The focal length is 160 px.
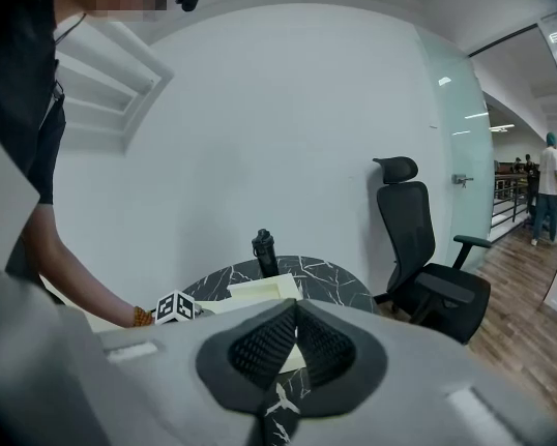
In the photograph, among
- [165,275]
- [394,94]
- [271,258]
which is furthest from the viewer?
[165,275]

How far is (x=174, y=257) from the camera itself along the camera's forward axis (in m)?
1.08

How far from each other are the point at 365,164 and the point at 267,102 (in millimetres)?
735

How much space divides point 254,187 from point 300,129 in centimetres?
45.8

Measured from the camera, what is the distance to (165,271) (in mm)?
1105

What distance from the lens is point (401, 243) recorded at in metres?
0.68

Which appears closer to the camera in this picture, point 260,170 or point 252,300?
point 252,300

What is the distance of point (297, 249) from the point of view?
104.4 cm

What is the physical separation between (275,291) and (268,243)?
187mm

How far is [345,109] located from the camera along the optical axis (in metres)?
0.82

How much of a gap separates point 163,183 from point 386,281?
1.89 meters

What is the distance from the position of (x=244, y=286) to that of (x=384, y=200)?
2.509 ft

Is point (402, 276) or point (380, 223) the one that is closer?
point (402, 276)

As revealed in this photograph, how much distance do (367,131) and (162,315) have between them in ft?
4.20

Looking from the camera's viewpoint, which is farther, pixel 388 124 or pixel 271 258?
pixel 388 124

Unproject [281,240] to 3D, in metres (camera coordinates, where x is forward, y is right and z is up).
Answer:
(1.032, 0.016, -0.117)

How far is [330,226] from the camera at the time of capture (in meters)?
1.00

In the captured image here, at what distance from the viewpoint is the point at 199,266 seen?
1.09 meters

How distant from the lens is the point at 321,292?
1.742ft

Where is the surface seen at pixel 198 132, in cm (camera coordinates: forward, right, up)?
(88.7, -52.7, 58.1)

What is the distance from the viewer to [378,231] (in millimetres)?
997

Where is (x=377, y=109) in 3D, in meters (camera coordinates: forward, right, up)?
(0.798, 0.649, 0.774)

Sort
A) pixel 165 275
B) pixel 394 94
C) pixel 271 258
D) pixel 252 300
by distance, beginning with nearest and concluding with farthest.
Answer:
pixel 252 300 < pixel 271 258 < pixel 394 94 < pixel 165 275
